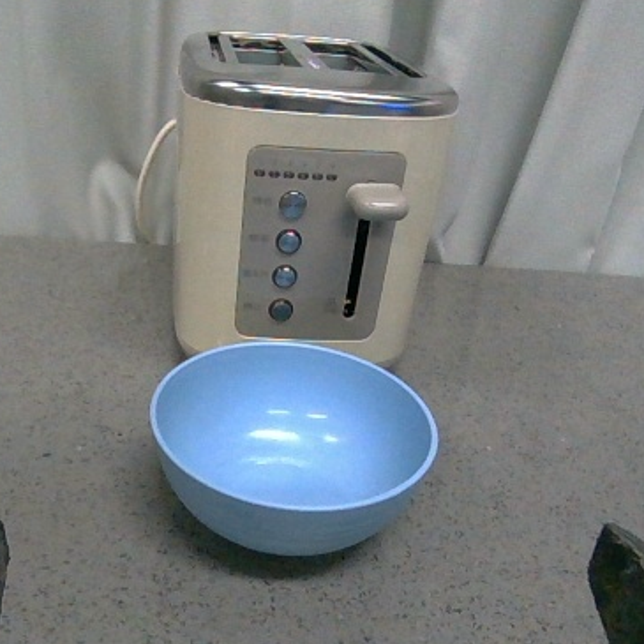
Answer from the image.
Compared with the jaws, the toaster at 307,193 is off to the right.
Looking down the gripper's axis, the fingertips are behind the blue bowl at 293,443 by 0.263 m.
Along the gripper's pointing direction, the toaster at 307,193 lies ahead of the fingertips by 0.320 m.
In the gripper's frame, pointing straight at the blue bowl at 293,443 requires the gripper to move down.
